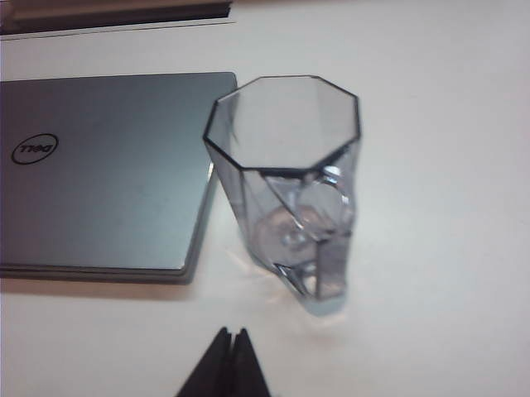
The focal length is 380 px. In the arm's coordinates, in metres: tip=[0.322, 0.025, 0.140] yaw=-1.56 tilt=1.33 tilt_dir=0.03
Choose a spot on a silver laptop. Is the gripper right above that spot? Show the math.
Silver laptop: at (108, 190)
Going straight down, the gripper lands: below the picture
Error right in the picture ≈ -0.124 m
Error up in the picture ≈ 0.160 m
Picture right, in the arm's axes = (cos(yaw), sin(yaw)) = (cos(-1.56), sin(-1.56)) = (0.011, -1.000)
Picture up, in the arm's axes = (-sin(yaw), cos(yaw)) = (1.000, 0.011)
Move = error right × picture right + error up × picture up = -0.124 × (0.011, -1.000) + 0.160 × (1.000, 0.011) = (0.159, 0.126) m
Goal = tip + move = (0.322, 0.025) + (0.159, 0.126) = (0.481, 0.151) m
Distance to move = √(0.159² + 0.126²) = 0.203 m
Lined up (within 0.02 m)? 0.203 ≥ 0.02, so no
